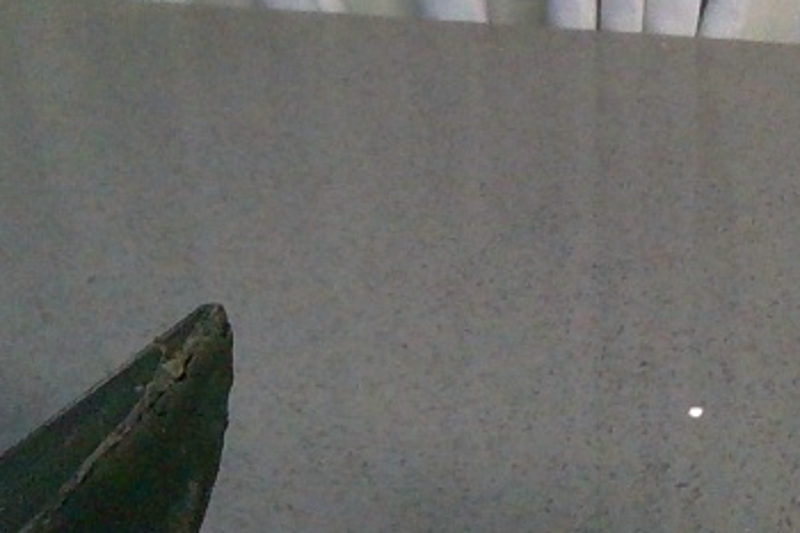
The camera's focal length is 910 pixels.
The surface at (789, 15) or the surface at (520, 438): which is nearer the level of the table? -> the surface at (520, 438)
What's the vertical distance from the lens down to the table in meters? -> 0.307 m
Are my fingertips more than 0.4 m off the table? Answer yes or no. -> no
